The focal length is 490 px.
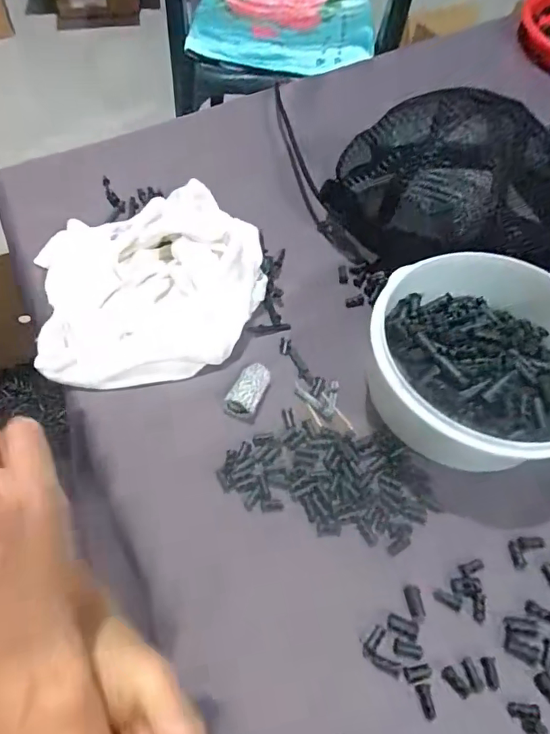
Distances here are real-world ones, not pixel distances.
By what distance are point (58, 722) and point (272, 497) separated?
8.39 inches

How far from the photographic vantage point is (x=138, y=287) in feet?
1.377

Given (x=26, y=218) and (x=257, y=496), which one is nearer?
(x=257, y=496)

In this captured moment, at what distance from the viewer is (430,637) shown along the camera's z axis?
32.6cm

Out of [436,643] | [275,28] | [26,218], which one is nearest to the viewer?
[436,643]

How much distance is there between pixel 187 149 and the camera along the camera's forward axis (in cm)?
55.0

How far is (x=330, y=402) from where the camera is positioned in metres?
0.406

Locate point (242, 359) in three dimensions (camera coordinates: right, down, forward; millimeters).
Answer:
(-31, -7, 419)

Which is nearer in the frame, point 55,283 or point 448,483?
point 448,483

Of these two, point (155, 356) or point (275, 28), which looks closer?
point (155, 356)

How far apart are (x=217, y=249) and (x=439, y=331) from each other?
0.617 ft

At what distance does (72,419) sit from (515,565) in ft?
1.120

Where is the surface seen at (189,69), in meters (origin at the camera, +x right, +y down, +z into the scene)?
(-0.183, -0.612, 0.983)

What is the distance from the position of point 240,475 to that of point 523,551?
0.201 meters

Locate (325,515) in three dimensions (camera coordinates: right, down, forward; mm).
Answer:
(33, 107, 360)

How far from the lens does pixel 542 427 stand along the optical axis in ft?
1.176

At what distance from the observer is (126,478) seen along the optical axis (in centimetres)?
38.2

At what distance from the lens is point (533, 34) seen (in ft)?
2.075

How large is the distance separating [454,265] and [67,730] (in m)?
0.374

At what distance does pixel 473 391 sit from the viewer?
0.340 meters

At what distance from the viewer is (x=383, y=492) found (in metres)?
0.371

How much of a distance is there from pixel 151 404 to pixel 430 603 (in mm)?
246

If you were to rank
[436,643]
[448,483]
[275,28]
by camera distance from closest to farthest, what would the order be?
[436,643]
[448,483]
[275,28]
